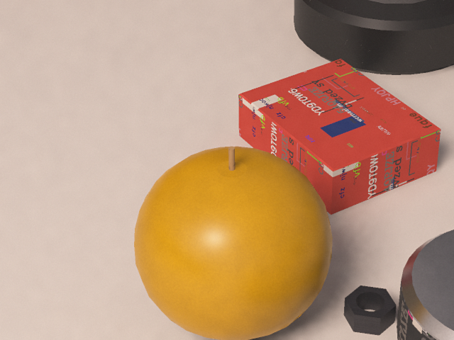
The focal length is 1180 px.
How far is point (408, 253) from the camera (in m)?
0.55
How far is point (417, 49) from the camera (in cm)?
66.5
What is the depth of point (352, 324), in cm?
50.6
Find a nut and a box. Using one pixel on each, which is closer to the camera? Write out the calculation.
Nut: pixel (369, 318), depth ≈ 49.9 cm
Box: pixel (340, 133), depth ≈ 58.2 cm
Comparison: 49.9 < 58.2
Closer: nut
